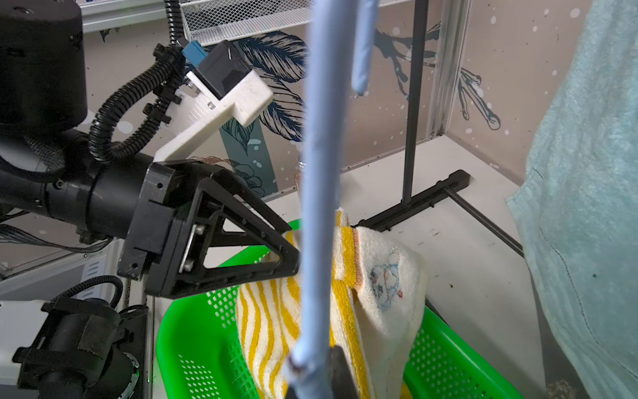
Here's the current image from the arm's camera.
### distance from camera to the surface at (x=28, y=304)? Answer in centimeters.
32.0 cm.

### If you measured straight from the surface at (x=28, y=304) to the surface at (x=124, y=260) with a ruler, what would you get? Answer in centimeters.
26.6 cm.

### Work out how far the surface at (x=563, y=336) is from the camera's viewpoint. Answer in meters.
0.281 m.

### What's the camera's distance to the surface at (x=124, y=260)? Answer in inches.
6.6 in.

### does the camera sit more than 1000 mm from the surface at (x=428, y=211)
No.

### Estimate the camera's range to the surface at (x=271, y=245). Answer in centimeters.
19.1 cm.

